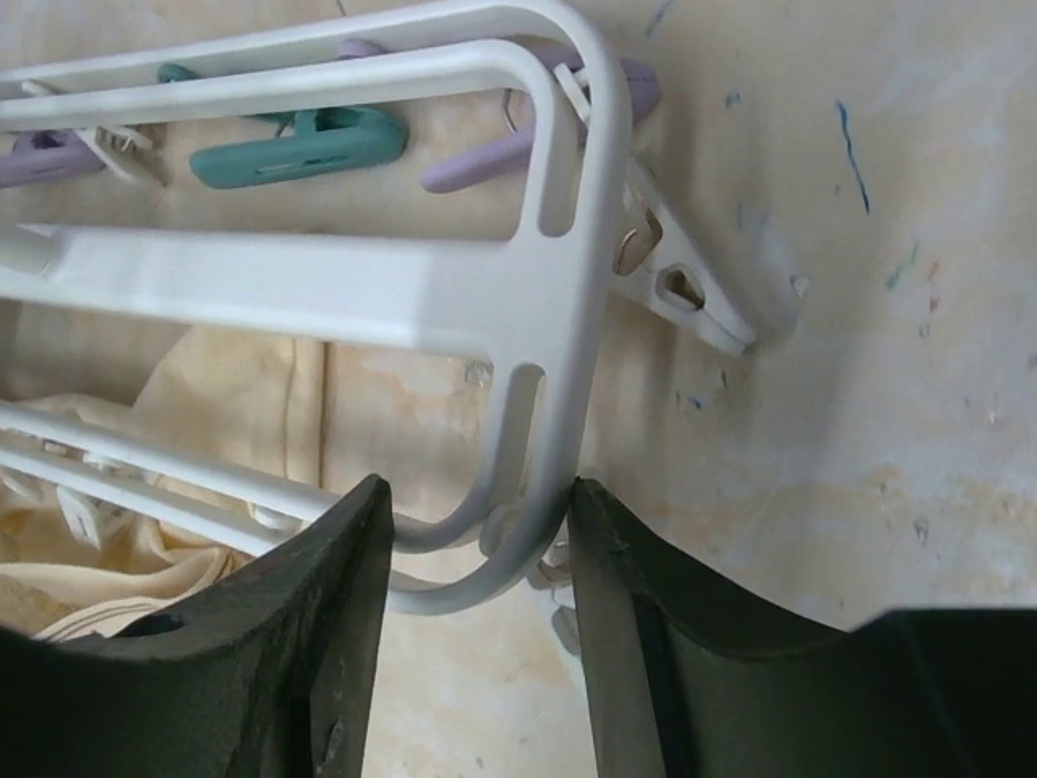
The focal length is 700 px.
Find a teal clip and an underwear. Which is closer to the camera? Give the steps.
Teal clip: pixel (292, 149), depth: about 20.2 cm
Underwear: pixel (221, 407), depth: about 22.8 cm
Compare the depths: 20.2 < 22.8
Closer: teal clip
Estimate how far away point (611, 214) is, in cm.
13.8
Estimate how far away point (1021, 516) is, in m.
0.135
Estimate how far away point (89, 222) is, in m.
0.274
